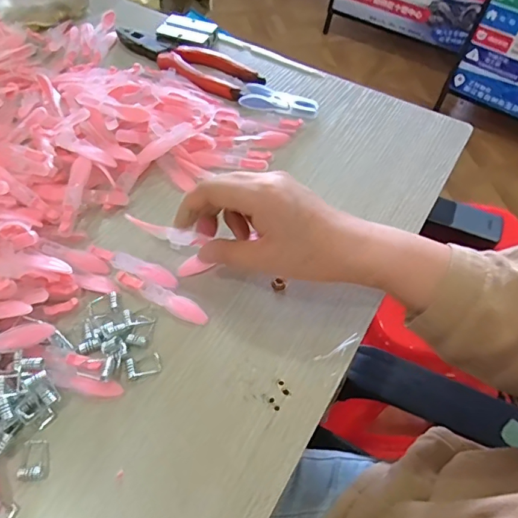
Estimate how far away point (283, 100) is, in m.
0.460
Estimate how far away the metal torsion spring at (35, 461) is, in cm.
27.5
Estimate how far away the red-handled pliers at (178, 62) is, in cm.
50.4
